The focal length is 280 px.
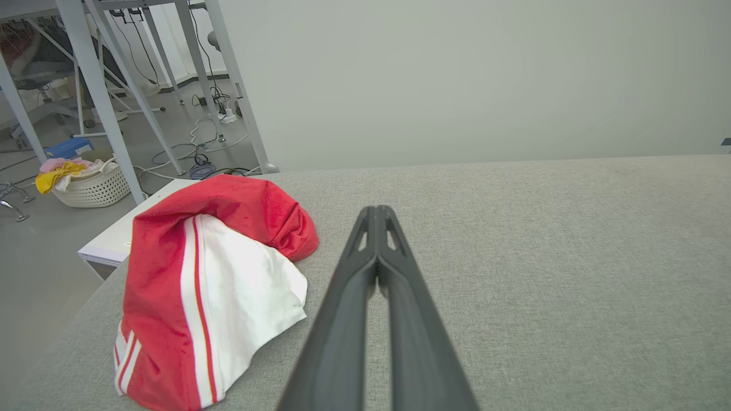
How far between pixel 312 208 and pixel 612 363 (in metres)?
0.325

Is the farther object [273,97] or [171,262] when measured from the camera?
[273,97]

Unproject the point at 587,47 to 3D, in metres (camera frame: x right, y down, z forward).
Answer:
(0.429, -0.287, 0.517)

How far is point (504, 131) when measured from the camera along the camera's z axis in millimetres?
634

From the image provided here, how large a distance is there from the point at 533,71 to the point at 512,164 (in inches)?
10.00

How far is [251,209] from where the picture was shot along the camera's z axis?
0.254m

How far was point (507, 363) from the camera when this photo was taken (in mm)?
202

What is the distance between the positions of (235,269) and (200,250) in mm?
41

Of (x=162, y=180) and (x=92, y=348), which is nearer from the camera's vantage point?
(x=92, y=348)

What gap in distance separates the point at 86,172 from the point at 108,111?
359 millimetres

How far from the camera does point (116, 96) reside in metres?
1.992

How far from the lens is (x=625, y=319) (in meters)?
0.216

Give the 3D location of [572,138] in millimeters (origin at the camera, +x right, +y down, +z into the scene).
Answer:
(479, -131, 629)

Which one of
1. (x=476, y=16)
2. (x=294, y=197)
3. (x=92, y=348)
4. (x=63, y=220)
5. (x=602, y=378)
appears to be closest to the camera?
(x=602, y=378)

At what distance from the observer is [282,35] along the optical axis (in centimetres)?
55.4

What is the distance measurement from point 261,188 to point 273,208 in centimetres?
2.4

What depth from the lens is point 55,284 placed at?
78.9 cm

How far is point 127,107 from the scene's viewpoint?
2092 millimetres

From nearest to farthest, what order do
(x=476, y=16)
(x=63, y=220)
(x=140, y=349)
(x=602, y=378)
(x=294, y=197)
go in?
1. (x=602, y=378)
2. (x=140, y=349)
3. (x=294, y=197)
4. (x=476, y=16)
5. (x=63, y=220)

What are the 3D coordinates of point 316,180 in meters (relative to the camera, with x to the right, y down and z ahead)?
(-0.076, -0.026, 0.445)

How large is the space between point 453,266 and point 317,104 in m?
0.499

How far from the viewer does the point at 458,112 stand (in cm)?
61.6
